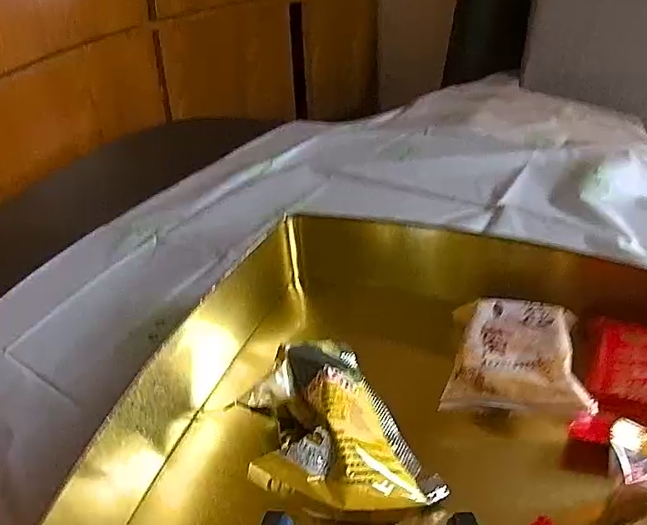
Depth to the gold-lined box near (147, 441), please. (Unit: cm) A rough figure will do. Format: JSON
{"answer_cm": 22}
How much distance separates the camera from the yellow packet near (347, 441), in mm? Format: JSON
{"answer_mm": 194}
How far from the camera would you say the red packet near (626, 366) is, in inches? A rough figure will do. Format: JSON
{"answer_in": 9}
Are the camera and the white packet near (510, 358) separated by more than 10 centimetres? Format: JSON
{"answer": true}
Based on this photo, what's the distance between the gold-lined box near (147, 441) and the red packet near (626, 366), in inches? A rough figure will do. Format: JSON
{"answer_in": 10}
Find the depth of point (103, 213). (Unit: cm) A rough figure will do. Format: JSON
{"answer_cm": 52}
